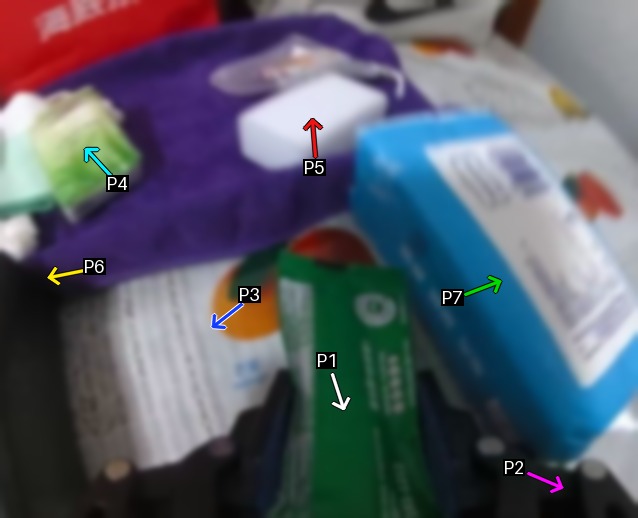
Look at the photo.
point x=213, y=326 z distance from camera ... 0.158 m
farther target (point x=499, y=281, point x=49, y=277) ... point x=49, y=277
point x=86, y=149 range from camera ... 0.166 m
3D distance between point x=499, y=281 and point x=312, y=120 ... 0.126 m
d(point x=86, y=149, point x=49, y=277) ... 0.078 m
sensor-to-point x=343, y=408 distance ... 0.098 m
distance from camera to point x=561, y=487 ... 0.054 m
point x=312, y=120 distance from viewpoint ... 0.180 m
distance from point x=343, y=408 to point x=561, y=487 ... 0.065 m
